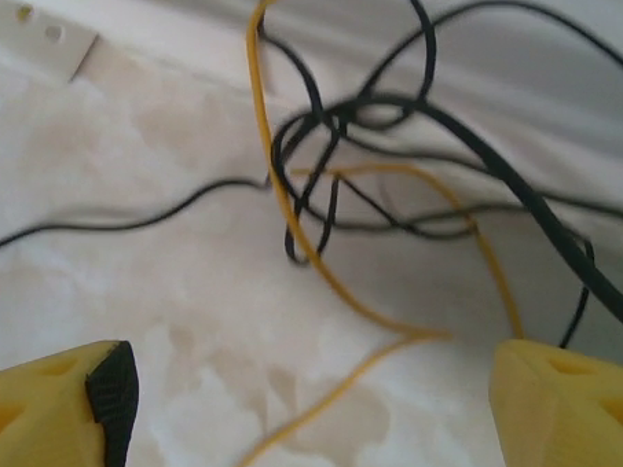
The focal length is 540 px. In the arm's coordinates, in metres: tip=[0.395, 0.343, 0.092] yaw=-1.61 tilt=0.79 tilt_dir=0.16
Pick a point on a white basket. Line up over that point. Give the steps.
White basket: pixel (14, 33)
Spot straight below the gripper: (362, 357)
Gap right in the image ~ -0.107 m
Gap up in the image ~ 0.102 m
Image right, in the arm's axes = (cos(yaw), sin(yaw)) = (cos(-1.61), sin(-1.61)) = (-0.039, -0.999)
Image up, in the arm's axes = (-sin(yaw), cos(yaw)) = (0.999, -0.039)
Move = gap right * image right + gap up * image up = -0.107 * (-0.039, -0.999) + 0.102 * (0.999, -0.039) = (0.106, 0.103) m
New position = tip + move = (0.395, 0.343) + (0.106, 0.103) = (0.501, 0.446) m
Length of the move = sqrt(0.106**2 + 0.103**2) = 0.148 m
Lined up before the move (within 0.02 m)? 0.148 >= 0.02, so no
